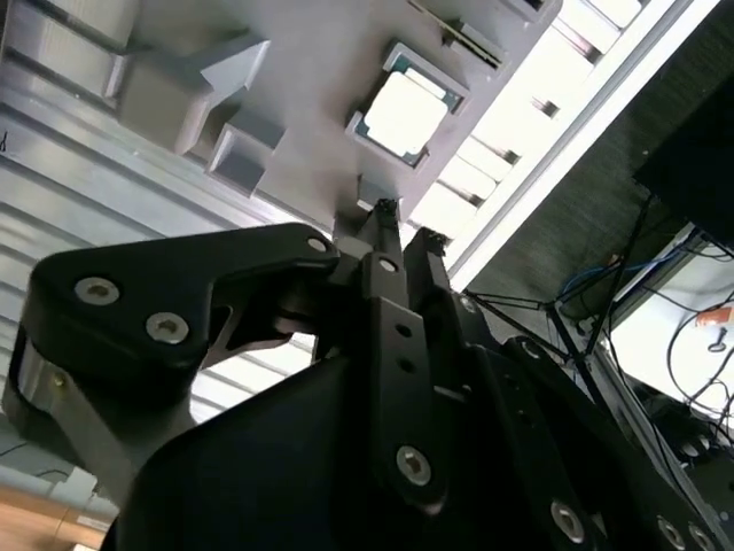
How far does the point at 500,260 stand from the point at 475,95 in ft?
3.635

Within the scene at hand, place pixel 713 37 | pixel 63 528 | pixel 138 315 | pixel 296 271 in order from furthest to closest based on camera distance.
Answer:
pixel 713 37
pixel 63 528
pixel 296 271
pixel 138 315

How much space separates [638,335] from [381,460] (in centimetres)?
149.1

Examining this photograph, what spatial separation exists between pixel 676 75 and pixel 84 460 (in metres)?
1.349

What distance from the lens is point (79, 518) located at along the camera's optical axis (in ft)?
2.604

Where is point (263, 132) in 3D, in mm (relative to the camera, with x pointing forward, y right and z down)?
(290, -65, -90)

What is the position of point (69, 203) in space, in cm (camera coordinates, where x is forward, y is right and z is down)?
(35.1, -23.0, -5.4)

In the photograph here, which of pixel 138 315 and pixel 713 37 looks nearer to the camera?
pixel 138 315

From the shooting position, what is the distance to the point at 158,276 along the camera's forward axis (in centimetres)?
8.0

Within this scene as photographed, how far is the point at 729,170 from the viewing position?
37.65 inches

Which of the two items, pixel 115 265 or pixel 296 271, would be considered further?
pixel 296 271

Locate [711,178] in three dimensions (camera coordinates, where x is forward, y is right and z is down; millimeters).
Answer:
(985, 760, -208)

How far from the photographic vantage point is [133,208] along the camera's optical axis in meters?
0.352

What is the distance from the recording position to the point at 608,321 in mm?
1290

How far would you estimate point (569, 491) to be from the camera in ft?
0.235

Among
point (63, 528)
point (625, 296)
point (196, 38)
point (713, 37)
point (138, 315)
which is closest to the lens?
point (138, 315)

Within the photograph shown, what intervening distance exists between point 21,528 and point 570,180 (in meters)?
1.408

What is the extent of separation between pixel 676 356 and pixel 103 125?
5.143ft

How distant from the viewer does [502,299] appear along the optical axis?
1.383 m

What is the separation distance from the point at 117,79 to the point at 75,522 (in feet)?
2.758

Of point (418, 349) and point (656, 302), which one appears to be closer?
point (418, 349)

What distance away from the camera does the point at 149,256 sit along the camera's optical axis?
0.082 m

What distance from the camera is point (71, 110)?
12.34 inches
